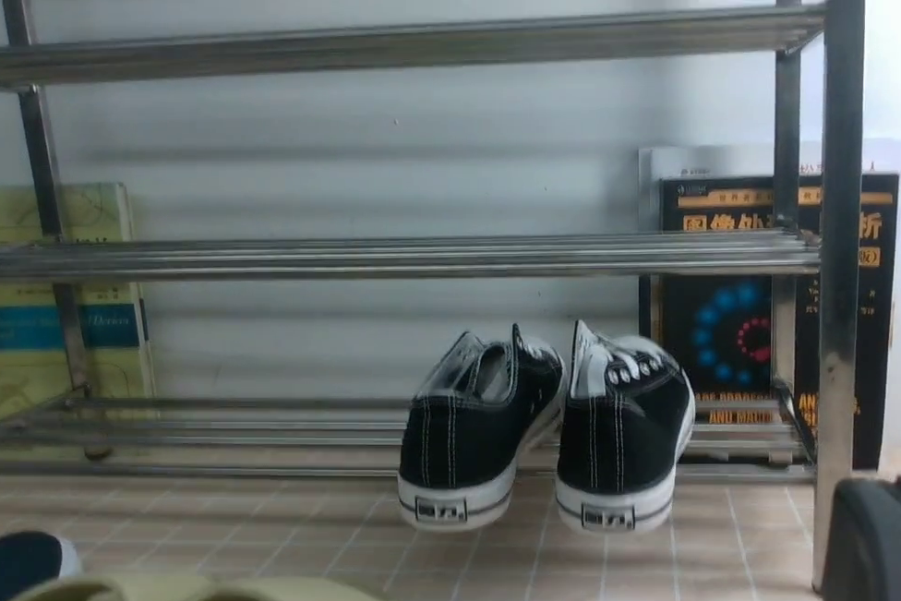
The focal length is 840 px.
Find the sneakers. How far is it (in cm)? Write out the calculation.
Location: (472, 434)
Opposite edges: (413, 396), (520, 456)
Apparent span = √((520 - 413)² + (456 - 396)²) = 123 px
Real span ≈ 7.5 cm
Distance = focal length · real span / apparent span = 840 · 7.5 / 123 = 51.2 cm
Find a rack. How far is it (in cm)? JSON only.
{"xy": [361, 258], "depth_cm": 63.5}
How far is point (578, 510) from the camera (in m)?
0.477
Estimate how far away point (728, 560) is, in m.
0.579
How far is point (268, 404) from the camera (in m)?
0.830
